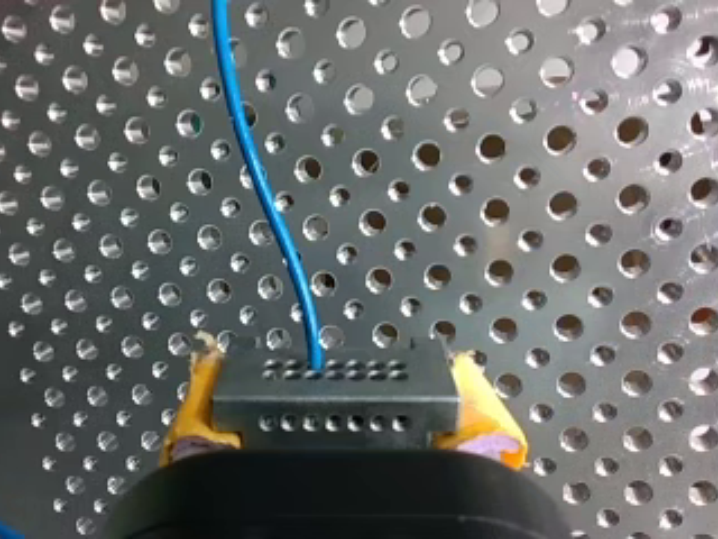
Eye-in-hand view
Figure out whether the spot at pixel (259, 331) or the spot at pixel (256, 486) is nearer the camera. the spot at pixel (256, 486)
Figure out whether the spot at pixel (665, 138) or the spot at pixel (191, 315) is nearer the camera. the spot at pixel (665, 138)
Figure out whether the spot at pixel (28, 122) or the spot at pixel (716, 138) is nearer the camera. the spot at pixel (716, 138)
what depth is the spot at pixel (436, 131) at 0.218 m
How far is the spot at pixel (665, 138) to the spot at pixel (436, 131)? 0.067 m
